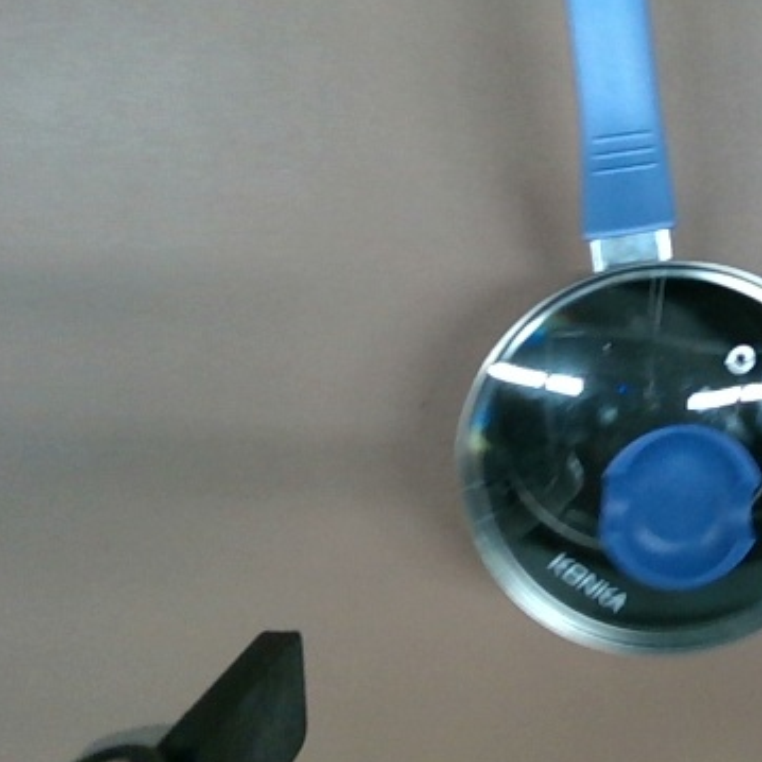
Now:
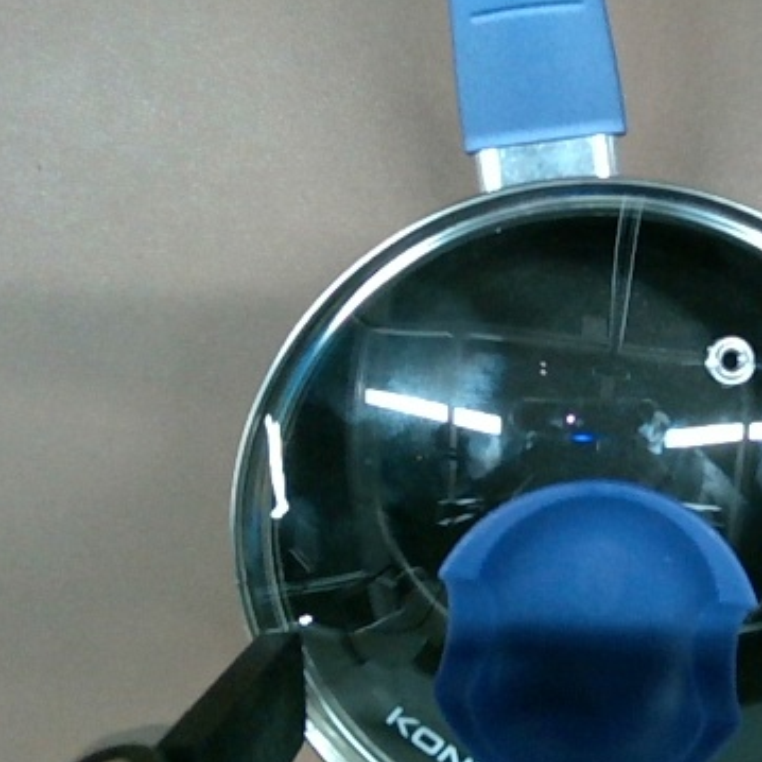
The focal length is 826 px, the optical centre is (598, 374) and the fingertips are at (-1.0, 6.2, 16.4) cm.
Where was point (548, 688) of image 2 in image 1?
[656, 527]
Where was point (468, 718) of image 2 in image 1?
[614, 544]
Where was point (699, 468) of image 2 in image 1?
[725, 417]
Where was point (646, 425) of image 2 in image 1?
[694, 394]
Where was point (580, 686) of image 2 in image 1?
[670, 533]
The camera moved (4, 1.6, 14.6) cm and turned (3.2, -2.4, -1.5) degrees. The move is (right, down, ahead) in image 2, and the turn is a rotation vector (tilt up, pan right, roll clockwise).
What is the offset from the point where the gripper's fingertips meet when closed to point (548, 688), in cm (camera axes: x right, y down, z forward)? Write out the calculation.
Match in image 1: (656, 527)
Lens distortion: small
With the camera's turn undone = (656, 527) rotated by (-3.2, 2.4, 1.5) degrees = (687, 578)
Shift in x = 687 - 548 = 139 px
Pixels from centre = 687 - 598 = 89 px
Depth = (focal length · move right - pixels from centre · move ahead) / shift = (826 · 4 - 89 · 14.6) / 139 = (3304 - 1299.4) / 139 = 2004.6 / 139 = 14.4 cm
Right of the camera = (x - centre x) · depth / focal length = (548 - 598) · 14.4 / 826 = -0.9 cm
Down from the camera = (y - centre y) · depth / focal length = (688 - 374) · 14.4 / 826 = 5.5 cm
Offset = (right, down, depth) - fingertips = (-0.9, 5.5, 14.4) - (-1.0, 6.2, 16.4) = (0.1, -0.7, -2.0) cm
If I closed now, would that point be between the fingertips? yes
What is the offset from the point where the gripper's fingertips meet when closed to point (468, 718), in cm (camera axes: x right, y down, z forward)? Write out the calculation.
Match in image 1: (614, 544)
Lens distortion: small
With the camera's turn undone = (614, 544) rotated by (-3.2, 2.4, 1.5) degrees = (644, 594)
Shift in x = 644 - 468 = 176 px
Pixels from centre = 644 - 598 = 46 px
Depth = (focal length · move right - pixels from centre · move ahead) / shift = (826 · 4 - 46 · 14.6) / 176 = (3304 - 671.6) / 176 = 2632.4 / 176 = 15.0 cm
Right of the camera = (x - centre x) · depth / focal length = (468 - 598) · 15.0 / 826 = -2.4 cm
Down from the camera = (y - centre y) · depth / focal length = (718 - 374) · 15.0 / 826 = 6.2 cm
Offset = (right, down, depth) - fingertips = (-2.4, 6.2, 15.0) - (-1.0, 6.2, 16.4) = (-1.4, 0.0, -1.4) cm
If I closed now, would that point be between the fingertips? yes
